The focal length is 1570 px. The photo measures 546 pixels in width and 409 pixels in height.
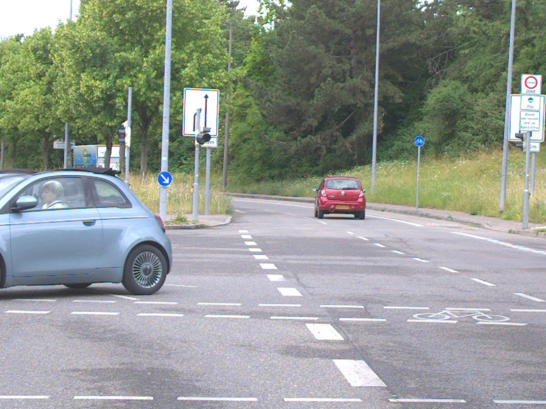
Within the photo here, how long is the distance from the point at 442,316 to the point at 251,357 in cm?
472

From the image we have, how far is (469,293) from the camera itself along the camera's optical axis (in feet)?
68.1

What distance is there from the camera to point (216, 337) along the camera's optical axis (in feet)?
46.5

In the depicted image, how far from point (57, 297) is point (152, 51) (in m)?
43.6

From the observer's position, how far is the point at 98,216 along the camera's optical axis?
18450 mm

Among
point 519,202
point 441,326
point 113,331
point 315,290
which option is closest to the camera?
point 113,331

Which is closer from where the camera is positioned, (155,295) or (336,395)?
(336,395)

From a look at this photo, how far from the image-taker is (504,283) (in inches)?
899

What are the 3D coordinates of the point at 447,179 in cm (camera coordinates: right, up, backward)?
(855, 122, -7724)

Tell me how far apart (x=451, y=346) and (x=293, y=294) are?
603 cm

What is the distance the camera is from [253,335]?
1443cm

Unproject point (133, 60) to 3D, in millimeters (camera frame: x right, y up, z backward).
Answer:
(-5476, 5636, -61663)

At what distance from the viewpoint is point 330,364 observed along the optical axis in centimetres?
1221

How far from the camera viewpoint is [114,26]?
62891 millimetres

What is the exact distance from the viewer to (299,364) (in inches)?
483

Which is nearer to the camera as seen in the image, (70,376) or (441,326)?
(70,376)

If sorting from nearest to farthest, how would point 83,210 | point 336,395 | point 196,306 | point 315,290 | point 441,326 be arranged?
point 336,395 < point 441,326 < point 196,306 < point 83,210 < point 315,290

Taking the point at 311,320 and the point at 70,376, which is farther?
the point at 311,320

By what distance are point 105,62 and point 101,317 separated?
45876mm

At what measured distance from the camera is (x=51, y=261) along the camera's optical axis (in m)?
18.1

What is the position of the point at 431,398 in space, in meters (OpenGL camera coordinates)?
(1.07, -1.30, -10.61)

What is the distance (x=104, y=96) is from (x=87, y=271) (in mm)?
42655

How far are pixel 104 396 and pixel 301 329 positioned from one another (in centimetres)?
501
